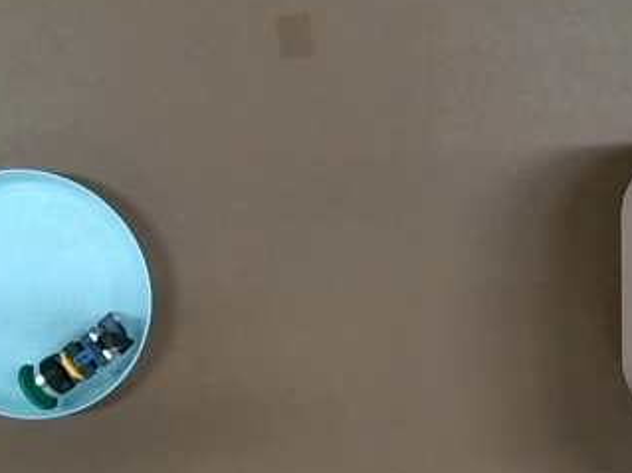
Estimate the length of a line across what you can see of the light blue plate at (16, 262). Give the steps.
True size ≈ 18.2 cm
Opposite edges: (26, 171), (26, 418)
Apparent size = 418 − 171 = 247 px
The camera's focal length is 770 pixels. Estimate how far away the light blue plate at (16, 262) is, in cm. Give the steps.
Depth = focal length × true size / apparent size = 770 × 18.2 / 247 = 56.7 cm
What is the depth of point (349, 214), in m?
0.563
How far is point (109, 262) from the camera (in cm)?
56.8
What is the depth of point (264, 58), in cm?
54.9
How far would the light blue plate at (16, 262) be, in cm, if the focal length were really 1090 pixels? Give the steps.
Depth = focal length × true size / apparent size = 1090 × 18.2 / 247 = 80.3 cm
